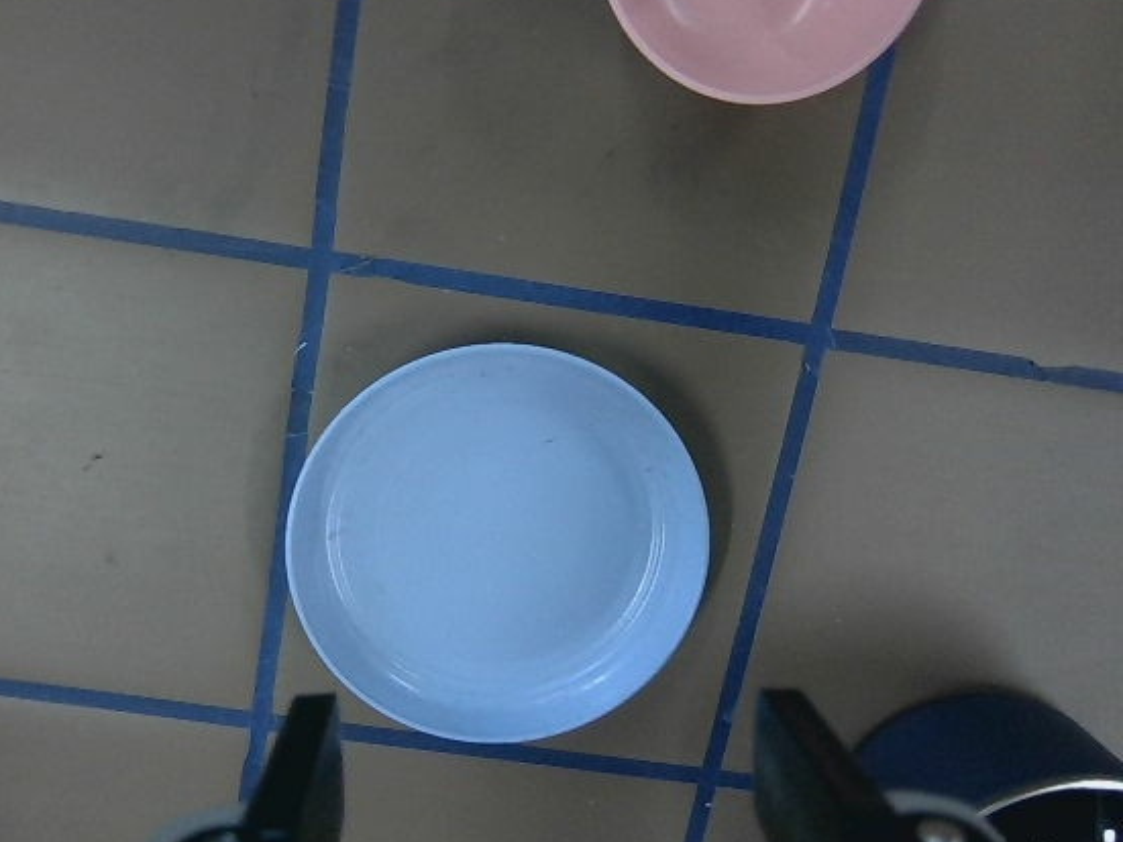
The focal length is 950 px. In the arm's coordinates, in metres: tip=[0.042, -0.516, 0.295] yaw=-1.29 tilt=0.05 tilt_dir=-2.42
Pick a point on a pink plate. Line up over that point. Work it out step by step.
Pink plate: pixel (759, 5)
Going straight down, the gripper lands at: (487, 418)
Offset right in the picture ≈ 0.120 m
Offset up in the picture ≈ 0.180 m
Picture right, in the arm's axes = (cos(yaw), sin(yaw)) = (cos(-1.29), sin(-1.29)) = (0.277, -0.961)
Picture up, in the arm's axes = (-sin(yaw), cos(yaw)) = (0.961, 0.277)
Move = offset right × picture right + offset up × picture up = 0.120 × (0.277, -0.961) + 0.180 × (0.961, 0.277) = (0.206, -0.065) m
New position = tip + move = (0.042, -0.516) + (0.206, -0.065) = (0.248, -0.581) m
Distance to move = √(0.206² + (-0.065)²) = 0.216 m
Lined up to begin with (within 0.02 m)? 0.216 ≥ 0.02, so no
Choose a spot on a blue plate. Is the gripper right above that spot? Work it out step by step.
Blue plate: pixel (496, 537)
Going straight down, the gripper lands at: (487, 418)
Offset right in the picture ≈ 0.004 m
Offset up in the picture ≈ -0.059 m
Picture right, in the arm's axes = (cos(yaw), sin(yaw)) = (cos(-1.29), sin(-1.29)) = (0.277, -0.961)
Picture up, in the arm's axes = (-sin(yaw), cos(yaw)) = (0.961, 0.277)
Move = offset right × picture right + offset up × picture up = 0.004 × (0.277, -0.961) + (-0.059) × (0.961, 0.277) = (-0.056, -0.020) m
New position = tip + move = (0.042, -0.516) + (-0.056, -0.020) = (-0.014, -0.536) m
Distance to move = √((-0.056)² + (-0.020)²) = 0.059 m
Lined up (within 0.02 m)? 0.059 ≥ 0.02, so no
